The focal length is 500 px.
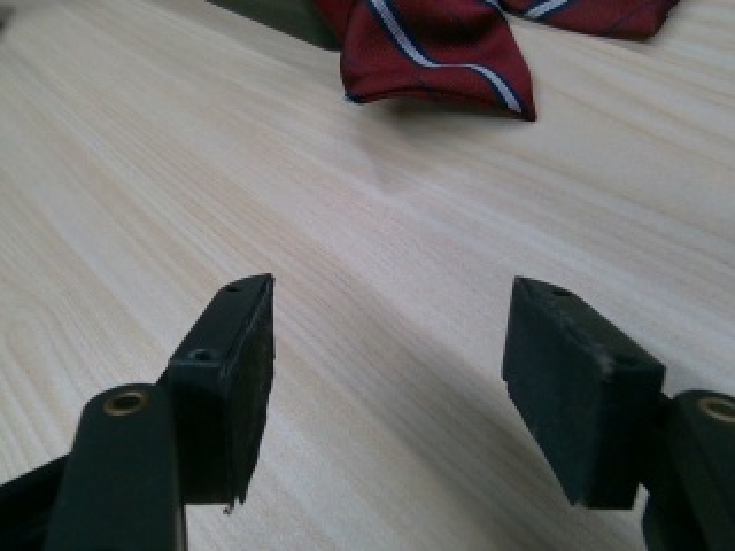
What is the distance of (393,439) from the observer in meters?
0.130

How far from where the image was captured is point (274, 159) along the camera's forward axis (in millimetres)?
181

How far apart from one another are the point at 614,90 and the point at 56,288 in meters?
0.204

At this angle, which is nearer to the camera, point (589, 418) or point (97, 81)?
point (589, 418)

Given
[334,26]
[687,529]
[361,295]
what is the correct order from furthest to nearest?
1. [334,26]
2. [361,295]
3. [687,529]

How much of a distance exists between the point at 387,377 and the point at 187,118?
0.138 metres

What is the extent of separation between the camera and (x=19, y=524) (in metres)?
0.059

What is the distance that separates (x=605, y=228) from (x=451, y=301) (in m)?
0.047

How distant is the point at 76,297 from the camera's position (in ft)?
0.574

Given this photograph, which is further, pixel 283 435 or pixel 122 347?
pixel 122 347

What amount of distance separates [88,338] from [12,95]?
6.19 inches

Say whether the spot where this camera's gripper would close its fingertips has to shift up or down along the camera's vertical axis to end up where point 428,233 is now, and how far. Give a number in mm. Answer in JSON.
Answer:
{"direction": "up", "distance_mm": 19}

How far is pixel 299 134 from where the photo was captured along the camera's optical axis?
182 mm

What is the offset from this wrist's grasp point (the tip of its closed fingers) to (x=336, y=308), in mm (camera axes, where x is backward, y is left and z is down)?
(-37, 12, 3)

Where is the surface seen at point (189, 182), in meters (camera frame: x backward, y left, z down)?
(-0.186, 0.068, -0.035)

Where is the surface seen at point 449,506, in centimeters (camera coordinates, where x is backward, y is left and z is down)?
(-12.1, -1.9, 5.6)

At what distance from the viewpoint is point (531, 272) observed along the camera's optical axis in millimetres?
141

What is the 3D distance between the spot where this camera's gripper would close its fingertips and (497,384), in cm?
4.1

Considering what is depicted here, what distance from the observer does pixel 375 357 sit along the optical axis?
0.141 metres

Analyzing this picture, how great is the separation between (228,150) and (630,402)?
0.162 m

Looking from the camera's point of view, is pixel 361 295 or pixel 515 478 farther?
pixel 361 295

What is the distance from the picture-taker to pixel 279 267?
0.161 metres

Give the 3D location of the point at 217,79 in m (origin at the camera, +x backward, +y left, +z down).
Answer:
(-0.207, 0.064, -0.083)

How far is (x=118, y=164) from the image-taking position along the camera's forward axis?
7.84 inches

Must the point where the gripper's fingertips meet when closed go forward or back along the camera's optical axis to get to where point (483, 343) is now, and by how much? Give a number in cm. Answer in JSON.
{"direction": "forward", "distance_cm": 2.3}

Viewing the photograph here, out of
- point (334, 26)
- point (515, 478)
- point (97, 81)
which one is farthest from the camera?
point (97, 81)

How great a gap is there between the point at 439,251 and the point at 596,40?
92 mm
